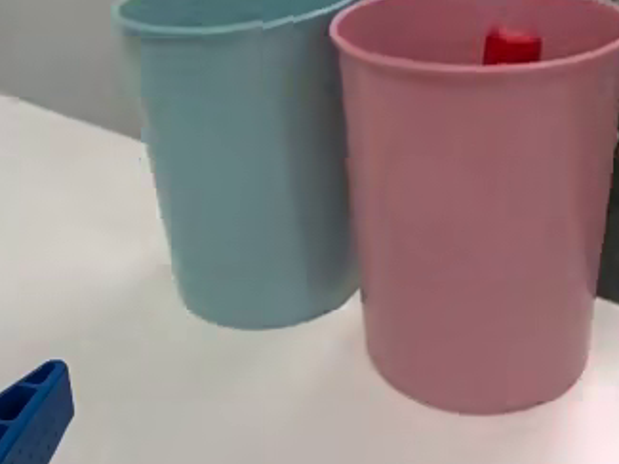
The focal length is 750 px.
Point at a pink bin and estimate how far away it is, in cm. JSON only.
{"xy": [479, 231], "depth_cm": 38.3}
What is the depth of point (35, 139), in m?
0.85
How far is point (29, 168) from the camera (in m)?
0.79
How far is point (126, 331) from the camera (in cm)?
53.7
